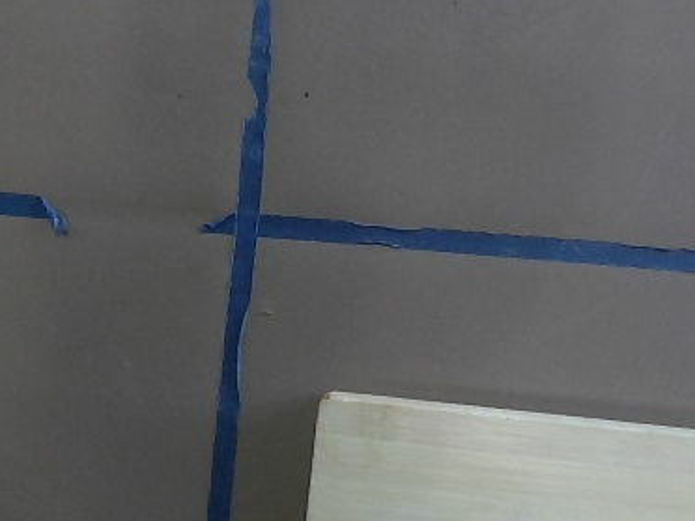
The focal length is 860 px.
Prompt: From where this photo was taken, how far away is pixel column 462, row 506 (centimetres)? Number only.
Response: 35.3

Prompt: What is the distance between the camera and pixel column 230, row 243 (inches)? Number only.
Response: 14.8

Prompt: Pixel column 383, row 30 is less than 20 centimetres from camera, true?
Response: no

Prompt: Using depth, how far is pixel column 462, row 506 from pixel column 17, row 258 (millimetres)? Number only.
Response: 218

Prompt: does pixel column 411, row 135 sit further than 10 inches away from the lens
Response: yes

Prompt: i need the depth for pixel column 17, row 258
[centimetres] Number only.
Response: 38.3

